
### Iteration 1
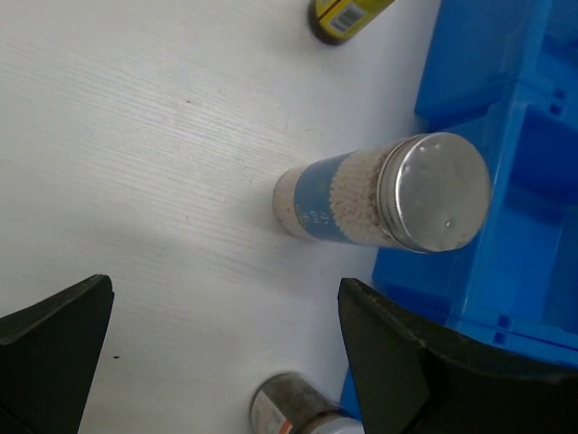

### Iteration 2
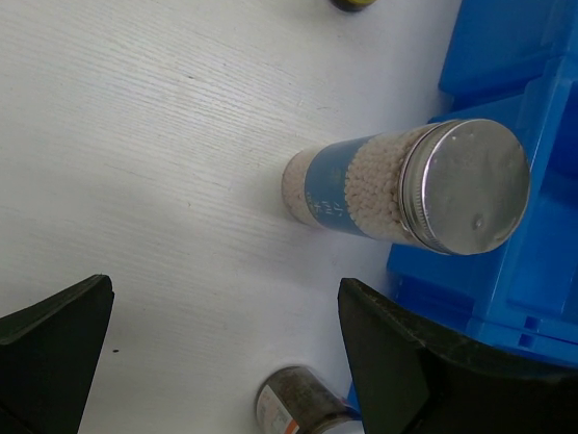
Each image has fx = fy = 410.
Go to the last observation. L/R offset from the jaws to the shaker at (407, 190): 7.6 centimeters to the right
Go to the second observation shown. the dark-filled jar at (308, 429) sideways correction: 4.8 centimeters to the right
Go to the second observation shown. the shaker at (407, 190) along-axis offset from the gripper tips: 4.3 centimeters
